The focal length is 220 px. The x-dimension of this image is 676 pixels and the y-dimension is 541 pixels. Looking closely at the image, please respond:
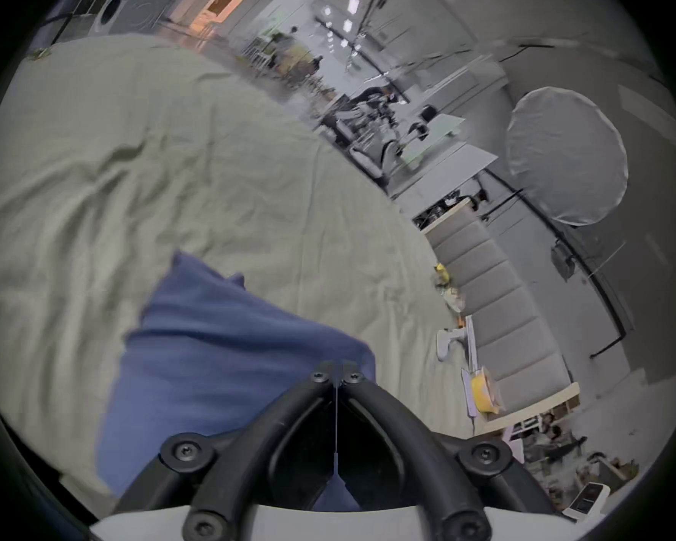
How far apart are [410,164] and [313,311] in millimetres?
3908

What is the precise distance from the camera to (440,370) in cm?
44.5

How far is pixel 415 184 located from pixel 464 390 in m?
3.488

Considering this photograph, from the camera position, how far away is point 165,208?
0.567 feet

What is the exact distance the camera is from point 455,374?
50.1 cm

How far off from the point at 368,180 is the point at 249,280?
36.47 inches

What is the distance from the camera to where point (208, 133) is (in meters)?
0.282

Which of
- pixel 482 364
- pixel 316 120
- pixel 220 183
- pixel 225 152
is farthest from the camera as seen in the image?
pixel 316 120

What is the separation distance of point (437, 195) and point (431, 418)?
2966mm

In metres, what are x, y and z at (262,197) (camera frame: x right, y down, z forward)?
(-0.115, -0.110, 0.305)

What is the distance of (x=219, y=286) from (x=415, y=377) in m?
0.354

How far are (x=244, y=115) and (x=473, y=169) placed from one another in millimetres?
2956

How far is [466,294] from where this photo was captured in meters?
0.912

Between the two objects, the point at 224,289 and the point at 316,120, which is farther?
the point at 316,120

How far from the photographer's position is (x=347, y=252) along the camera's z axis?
0.413 metres

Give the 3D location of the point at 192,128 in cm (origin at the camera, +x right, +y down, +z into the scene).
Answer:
(-24.2, -23.4, 25.5)

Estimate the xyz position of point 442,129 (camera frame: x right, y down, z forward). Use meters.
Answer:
(1.966, -2.634, 3.193)

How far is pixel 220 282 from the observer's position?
17.3 cm

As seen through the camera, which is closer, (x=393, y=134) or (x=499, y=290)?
(x=499, y=290)

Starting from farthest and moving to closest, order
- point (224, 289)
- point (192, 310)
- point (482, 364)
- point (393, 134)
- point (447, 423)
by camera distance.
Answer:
point (393, 134) > point (482, 364) > point (447, 423) > point (224, 289) > point (192, 310)

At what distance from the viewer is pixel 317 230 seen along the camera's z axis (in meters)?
0.372

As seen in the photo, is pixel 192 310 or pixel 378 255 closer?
pixel 192 310

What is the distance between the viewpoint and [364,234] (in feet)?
1.738
